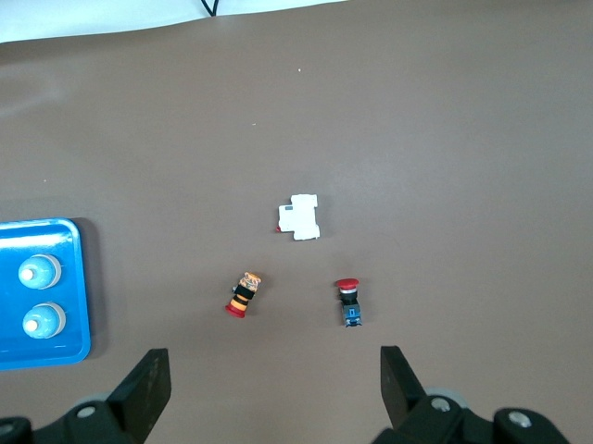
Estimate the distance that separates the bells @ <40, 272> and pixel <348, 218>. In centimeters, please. approx 55.5 cm
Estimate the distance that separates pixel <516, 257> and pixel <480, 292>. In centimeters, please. approx 9.0 cm
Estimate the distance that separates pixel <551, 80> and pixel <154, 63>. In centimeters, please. approx 71.8 cm
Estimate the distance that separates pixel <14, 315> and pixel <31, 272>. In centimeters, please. approx 12.0 cm
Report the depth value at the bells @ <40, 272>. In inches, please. It's about 24.7 in away.
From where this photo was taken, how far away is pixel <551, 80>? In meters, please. It's roughly 0.632 m from the lens.
